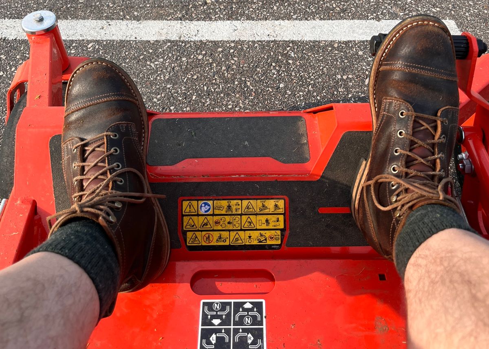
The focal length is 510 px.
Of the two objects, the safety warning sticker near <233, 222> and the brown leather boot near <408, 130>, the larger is the brown leather boot.
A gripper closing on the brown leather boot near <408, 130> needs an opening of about 4.0 inches.
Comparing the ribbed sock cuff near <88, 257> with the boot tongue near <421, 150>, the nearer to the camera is the ribbed sock cuff.
